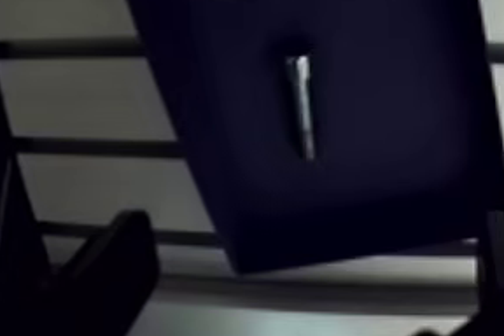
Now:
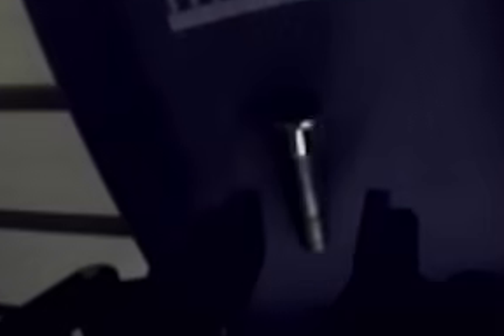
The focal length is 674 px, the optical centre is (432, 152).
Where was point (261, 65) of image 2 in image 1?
[274, 21]
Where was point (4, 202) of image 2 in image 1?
[72, 131]
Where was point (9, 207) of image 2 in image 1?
[76, 135]
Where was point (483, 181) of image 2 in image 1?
[431, 109]
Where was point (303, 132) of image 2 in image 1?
[303, 61]
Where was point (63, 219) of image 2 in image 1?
[118, 146]
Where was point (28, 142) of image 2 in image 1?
[98, 82]
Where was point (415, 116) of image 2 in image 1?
[380, 59]
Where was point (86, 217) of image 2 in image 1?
[136, 144]
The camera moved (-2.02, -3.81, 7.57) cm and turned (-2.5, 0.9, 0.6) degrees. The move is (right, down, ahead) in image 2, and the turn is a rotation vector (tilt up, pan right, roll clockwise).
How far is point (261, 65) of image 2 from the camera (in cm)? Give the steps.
In image 1: (274, 21)
Lens distortion: too large to triangulate
Estimated depth ≈ 17.7 cm
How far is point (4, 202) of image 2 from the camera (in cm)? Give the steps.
In image 1: (72, 131)
Lens distortion: too large to triangulate
Estimated depth ≈ 20.6 cm
